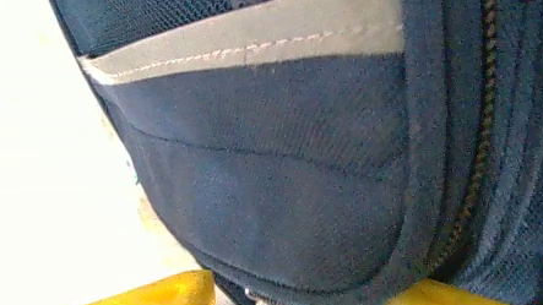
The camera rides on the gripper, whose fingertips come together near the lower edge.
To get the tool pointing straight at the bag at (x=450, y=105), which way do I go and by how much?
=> About 20 mm to the right and 45 mm up.
